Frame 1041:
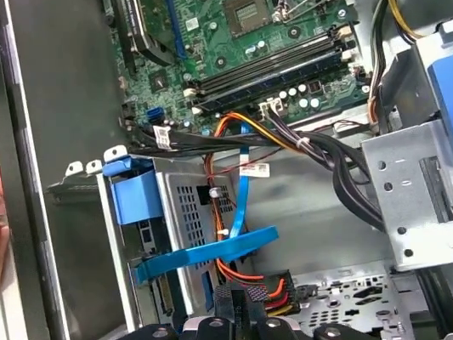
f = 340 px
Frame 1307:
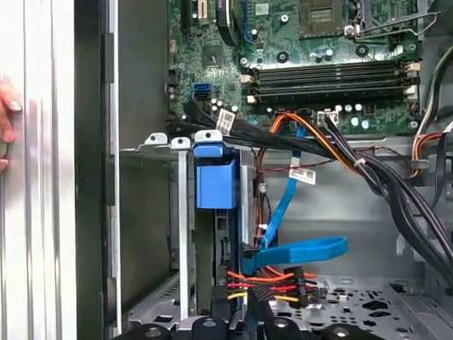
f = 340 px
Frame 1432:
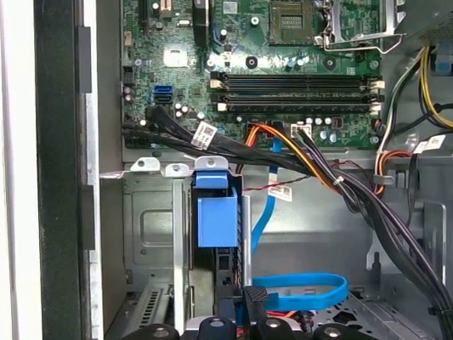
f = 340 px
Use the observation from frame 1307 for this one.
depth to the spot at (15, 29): 16.8 inches.
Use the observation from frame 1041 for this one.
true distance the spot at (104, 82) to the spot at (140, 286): 9.3 inches.
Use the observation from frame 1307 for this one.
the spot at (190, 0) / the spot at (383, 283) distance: 13.9 inches.
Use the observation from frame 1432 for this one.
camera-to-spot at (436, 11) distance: 10.4 inches.
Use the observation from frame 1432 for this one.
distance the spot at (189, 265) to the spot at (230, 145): 4.0 inches.
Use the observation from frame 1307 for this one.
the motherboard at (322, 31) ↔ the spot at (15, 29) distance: 15.0 inches.
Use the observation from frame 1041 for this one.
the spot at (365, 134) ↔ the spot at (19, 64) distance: 11.1 inches.
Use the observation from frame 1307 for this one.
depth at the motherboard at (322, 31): 13.2 inches.
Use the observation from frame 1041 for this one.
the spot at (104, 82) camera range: 14.0 inches.
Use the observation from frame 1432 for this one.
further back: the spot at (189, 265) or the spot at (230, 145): The spot at (230, 145).
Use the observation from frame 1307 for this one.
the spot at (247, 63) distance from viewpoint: 13.7 inches.
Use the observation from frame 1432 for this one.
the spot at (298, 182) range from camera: 13.6 inches.
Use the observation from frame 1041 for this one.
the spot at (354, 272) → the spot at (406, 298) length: 3.8 inches.
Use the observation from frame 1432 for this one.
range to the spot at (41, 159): 6.1 inches.
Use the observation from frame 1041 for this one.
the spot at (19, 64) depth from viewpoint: 9.0 inches.
